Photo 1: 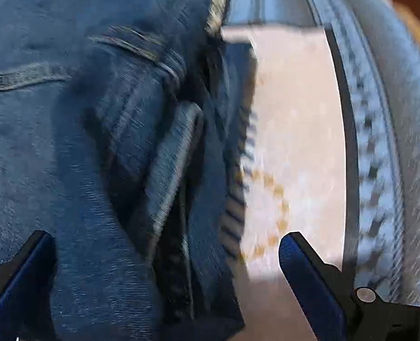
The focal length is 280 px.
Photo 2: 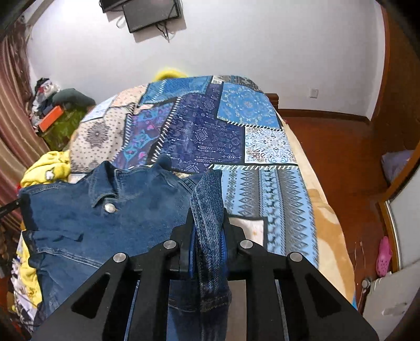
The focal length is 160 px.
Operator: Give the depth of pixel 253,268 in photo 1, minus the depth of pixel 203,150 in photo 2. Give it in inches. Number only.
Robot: -10.0
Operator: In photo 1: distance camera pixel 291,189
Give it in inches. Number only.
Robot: 5.8
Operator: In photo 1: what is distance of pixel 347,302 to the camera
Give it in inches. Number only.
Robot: 2.7
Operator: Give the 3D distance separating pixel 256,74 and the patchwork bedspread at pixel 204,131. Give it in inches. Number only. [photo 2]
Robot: 40.9
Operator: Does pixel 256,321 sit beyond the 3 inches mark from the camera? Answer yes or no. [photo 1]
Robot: Yes
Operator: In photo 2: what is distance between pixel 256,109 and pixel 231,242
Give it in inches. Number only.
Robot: 19.2
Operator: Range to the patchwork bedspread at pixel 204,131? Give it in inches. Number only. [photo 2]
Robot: 16.2
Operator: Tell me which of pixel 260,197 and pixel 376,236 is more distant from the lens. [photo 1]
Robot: pixel 260,197
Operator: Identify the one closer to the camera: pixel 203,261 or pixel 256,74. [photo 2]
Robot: pixel 203,261
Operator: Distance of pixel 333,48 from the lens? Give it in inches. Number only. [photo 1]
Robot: 7.2
